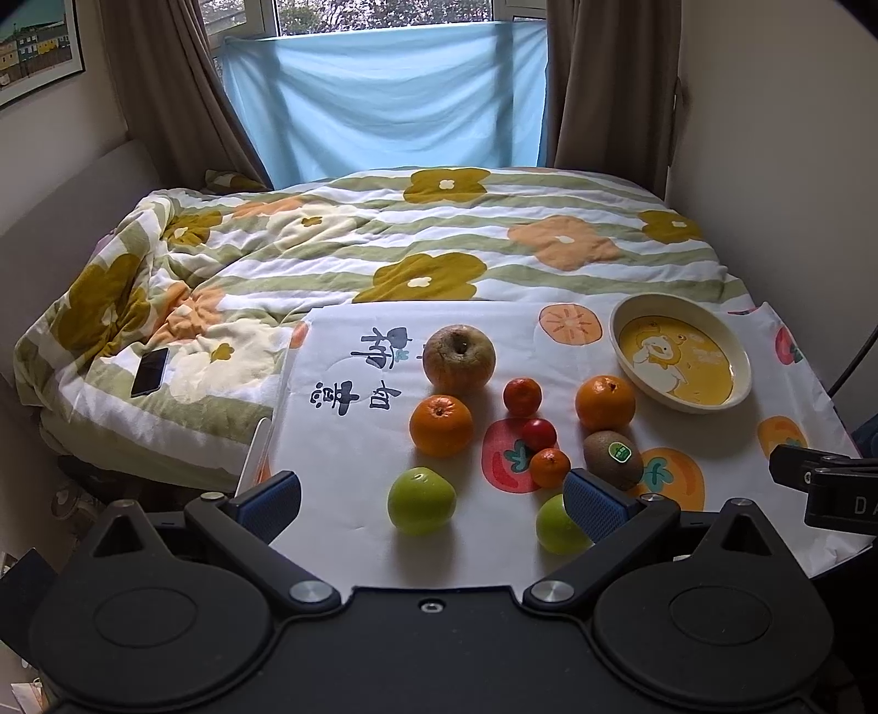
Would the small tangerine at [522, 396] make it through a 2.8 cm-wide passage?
No.
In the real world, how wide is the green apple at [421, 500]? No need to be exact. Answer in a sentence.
I'd estimate 5 cm.
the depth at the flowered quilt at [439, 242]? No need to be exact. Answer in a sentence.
It's 97 cm away.
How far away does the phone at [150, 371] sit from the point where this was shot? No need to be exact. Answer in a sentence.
Its depth is about 75 cm.
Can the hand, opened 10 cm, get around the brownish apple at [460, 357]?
Yes.
